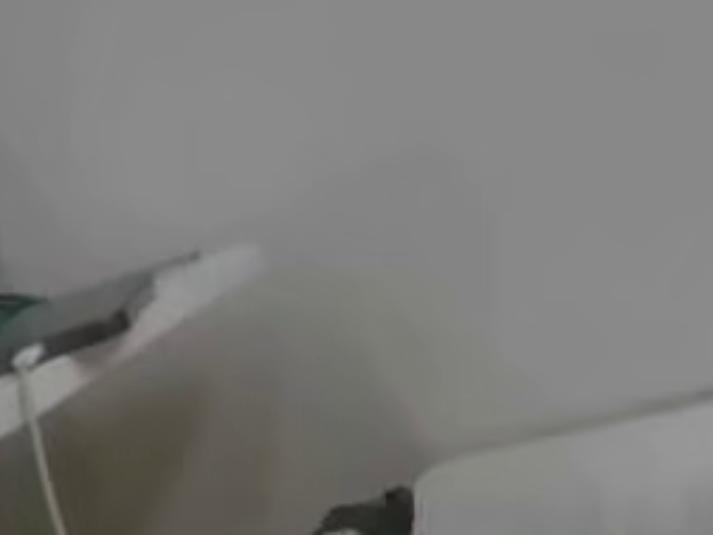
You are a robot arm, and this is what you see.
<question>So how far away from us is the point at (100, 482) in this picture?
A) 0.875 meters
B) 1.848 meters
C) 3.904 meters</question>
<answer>A) 0.875 meters</answer>
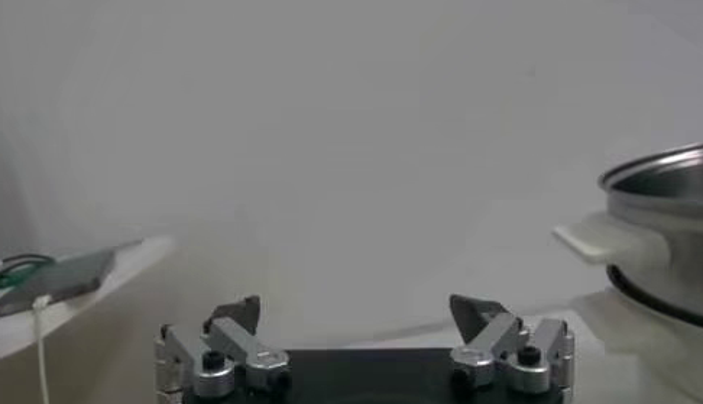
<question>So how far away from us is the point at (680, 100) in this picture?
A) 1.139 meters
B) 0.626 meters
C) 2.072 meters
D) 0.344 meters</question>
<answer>B) 0.626 meters</answer>
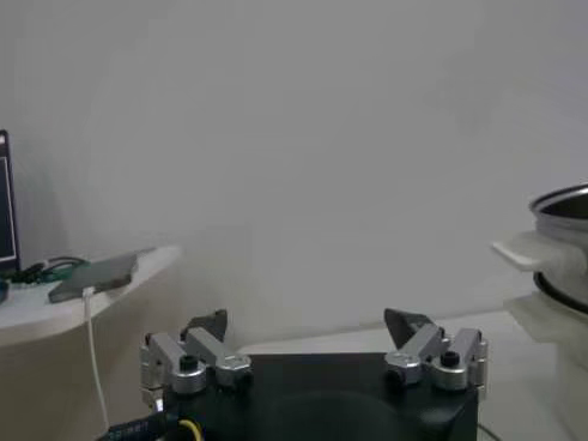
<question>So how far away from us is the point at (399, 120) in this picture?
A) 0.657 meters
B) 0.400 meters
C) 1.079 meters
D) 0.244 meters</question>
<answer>A) 0.657 meters</answer>
